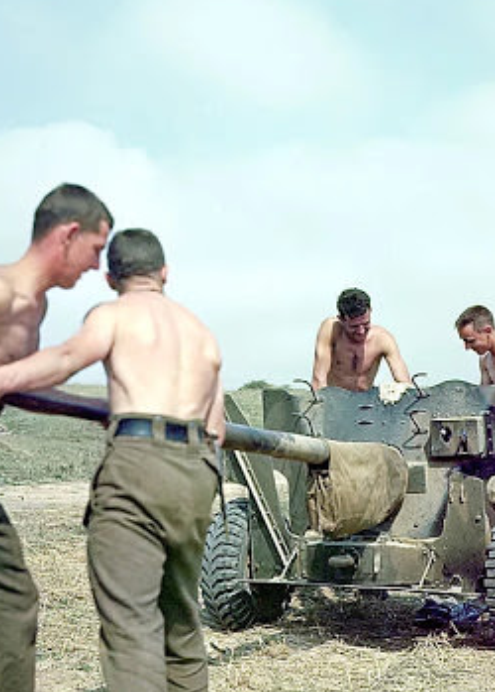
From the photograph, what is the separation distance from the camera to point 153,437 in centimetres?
402

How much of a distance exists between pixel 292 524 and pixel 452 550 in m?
1.05

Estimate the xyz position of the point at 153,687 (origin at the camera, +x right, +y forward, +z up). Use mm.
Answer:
(-303, 3870, -1098)

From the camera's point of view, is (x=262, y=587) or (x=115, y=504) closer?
(x=115, y=504)

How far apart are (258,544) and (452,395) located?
1534 mm

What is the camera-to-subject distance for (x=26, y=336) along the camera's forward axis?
3975 millimetres

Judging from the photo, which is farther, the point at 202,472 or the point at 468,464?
the point at 468,464

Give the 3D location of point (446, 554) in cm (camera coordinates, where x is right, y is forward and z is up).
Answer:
(117, 705, -122)

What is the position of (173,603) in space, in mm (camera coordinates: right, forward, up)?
(-261, 4221, -904)

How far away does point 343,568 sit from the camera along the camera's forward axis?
705cm

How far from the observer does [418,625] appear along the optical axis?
7.75 m

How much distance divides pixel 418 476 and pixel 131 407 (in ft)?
11.9

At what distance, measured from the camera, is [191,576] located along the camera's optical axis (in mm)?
4208

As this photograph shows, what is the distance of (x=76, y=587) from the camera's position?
9389mm

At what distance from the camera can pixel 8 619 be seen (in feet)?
13.3

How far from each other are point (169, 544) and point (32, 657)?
638mm

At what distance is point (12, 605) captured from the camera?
406 cm

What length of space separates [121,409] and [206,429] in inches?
14.3

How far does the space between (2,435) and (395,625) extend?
2460 cm

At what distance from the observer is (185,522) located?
404cm

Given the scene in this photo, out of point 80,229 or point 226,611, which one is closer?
point 80,229
